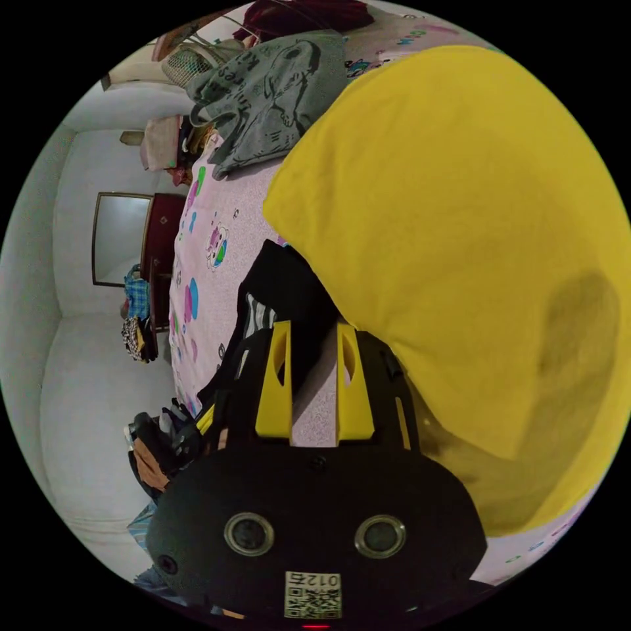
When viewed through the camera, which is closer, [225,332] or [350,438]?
[350,438]

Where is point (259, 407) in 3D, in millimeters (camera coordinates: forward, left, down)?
(67, 22, 34)

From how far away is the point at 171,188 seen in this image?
222.3 cm

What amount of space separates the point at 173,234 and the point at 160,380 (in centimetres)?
244.7

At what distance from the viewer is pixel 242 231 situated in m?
0.342

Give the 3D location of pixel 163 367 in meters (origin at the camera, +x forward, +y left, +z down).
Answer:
(2.508, 2.595, 0.774)

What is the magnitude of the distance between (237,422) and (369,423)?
50 millimetres

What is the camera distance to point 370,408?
0.067 m

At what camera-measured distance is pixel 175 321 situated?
2.938 ft

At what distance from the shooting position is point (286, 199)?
137mm

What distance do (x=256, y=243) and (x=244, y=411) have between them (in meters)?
0.313

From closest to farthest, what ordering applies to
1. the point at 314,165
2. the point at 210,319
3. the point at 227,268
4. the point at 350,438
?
the point at 350,438 → the point at 314,165 → the point at 227,268 → the point at 210,319

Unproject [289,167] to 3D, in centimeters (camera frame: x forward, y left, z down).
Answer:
(12.3, 2.1, -12.9)

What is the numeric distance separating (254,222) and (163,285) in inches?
100.79

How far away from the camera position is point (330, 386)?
0.235m

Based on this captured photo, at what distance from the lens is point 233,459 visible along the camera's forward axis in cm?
4.4

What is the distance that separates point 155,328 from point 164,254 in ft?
5.090

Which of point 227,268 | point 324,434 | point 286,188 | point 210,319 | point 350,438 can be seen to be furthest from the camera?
point 210,319

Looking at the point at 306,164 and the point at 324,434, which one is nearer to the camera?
the point at 306,164

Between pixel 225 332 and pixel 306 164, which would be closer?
pixel 306 164

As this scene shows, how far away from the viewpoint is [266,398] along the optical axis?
70 millimetres

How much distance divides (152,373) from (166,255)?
201.1cm

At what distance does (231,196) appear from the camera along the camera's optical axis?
37.3 centimetres
